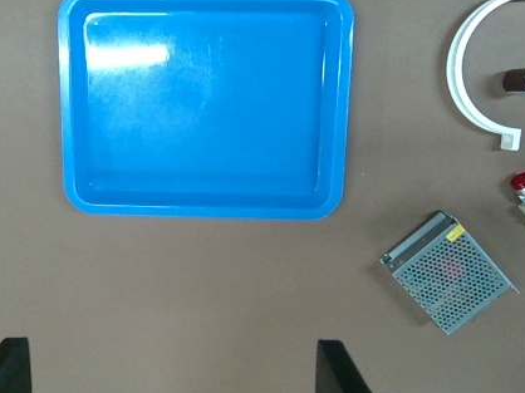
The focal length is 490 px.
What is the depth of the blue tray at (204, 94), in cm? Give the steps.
Real size: about 33.6 cm
Opposite edges: (60, 98), (346, 104)
Apparent size = sqrt((346 - 60)^2 + (104 - 98)^2) = 286 px
Distance from the camera = focal length * real size / apparent size = 490 * 33.6 / 286 = 57.6 cm
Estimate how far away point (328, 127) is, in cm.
58.1
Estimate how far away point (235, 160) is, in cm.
60.4
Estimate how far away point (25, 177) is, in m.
0.62
